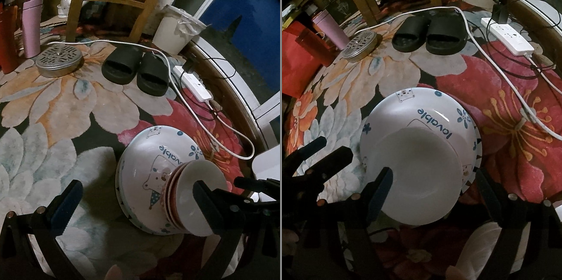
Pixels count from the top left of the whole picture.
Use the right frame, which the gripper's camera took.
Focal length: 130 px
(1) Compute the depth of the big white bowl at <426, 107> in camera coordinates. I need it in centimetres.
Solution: 22.2 centimetres.
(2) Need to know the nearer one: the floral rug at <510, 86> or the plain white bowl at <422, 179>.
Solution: The plain white bowl.
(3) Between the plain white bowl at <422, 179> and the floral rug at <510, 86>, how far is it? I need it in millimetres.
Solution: 269 millimetres.
